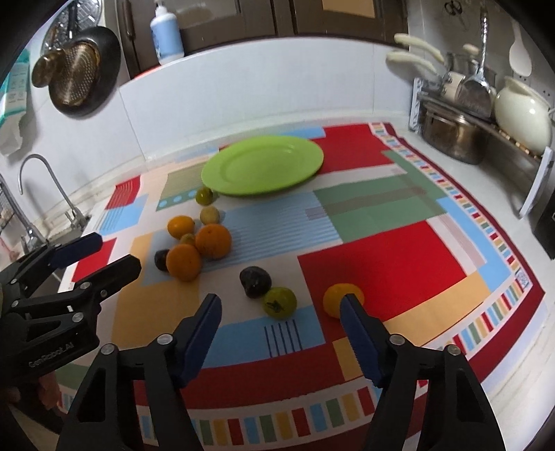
Pick the nearer of pixel (x=110, y=275) and pixel (x=258, y=301).
Pixel (x=110, y=275) sits closer.
Pick the nearer of pixel (x=287, y=348) and pixel (x=349, y=213).
Pixel (x=287, y=348) sits closer.
Pick the nearer of pixel (x=390, y=188) and pixel (x=427, y=243).
Pixel (x=427, y=243) sits closer.
